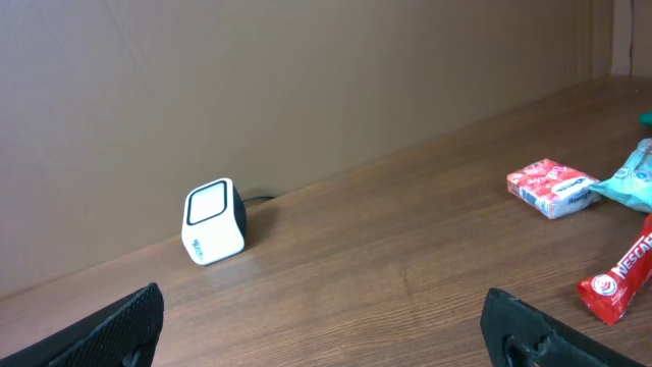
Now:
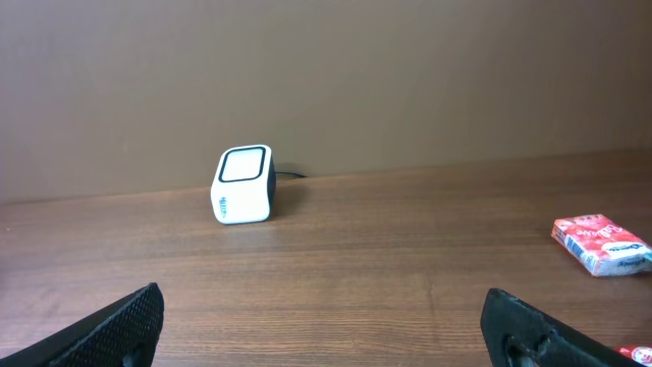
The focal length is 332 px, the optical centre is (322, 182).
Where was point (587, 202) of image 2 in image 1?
[536, 149]
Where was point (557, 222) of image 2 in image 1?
[509, 177]
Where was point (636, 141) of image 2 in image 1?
[570, 80]
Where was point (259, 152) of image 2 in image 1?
[220, 186]
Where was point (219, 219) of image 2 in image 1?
[197, 262]
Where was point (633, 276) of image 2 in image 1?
[586, 210]
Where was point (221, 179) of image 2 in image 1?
[189, 223]
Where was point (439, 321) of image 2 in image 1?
[418, 304]
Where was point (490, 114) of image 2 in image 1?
[430, 91]
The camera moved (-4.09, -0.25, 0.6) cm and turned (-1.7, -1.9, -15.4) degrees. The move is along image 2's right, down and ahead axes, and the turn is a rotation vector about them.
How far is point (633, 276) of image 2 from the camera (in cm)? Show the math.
In image 1: (586, 210)
Lens distortion: small
With the camera's turn undone = (586, 210) rotated by (1.7, 1.9, 15.4) degrees = (587, 273)
Disparity in x = 587 − 633 = -46 px
Pixels from centre = 587 − 322 = 265 px
Depth = (focal length × move right − pixels from centre × move ahead) / disparity = (332 × (-4.09) − 265 × 0.6) / (-46) = (-1357.88 − 159) / (-46) = -1516.88 / (-46) = 33.0 cm
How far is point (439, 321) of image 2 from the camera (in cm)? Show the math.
In image 1: (418, 304)
Lens distortion: small
With the camera's turn undone = (418, 304) rotated by (1.7, 1.9, 15.4) degrees = (394, 316)
Disparity in x = 394 − 439 = -45 px
Pixels from centre = 394 − 322 = 72 px
Depth = (focal length × move right − pixels from centre × move ahead) / disparity = (332 × (-4.09) − 72 × 0.6) / (-45) = (-1357.88 − 43.2) / (-45) = -1401.08 / (-45) = 31.1 cm
